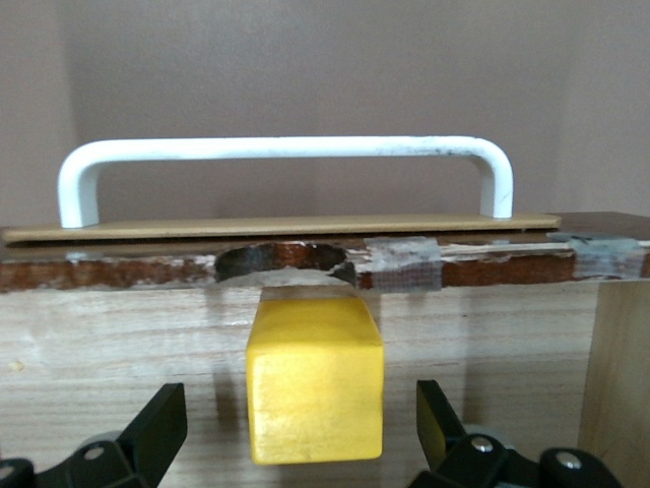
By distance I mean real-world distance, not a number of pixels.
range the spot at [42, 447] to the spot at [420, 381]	18.8 centimetres
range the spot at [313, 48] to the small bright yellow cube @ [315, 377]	22.1 centimetres
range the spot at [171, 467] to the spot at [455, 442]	15.7 centimetres
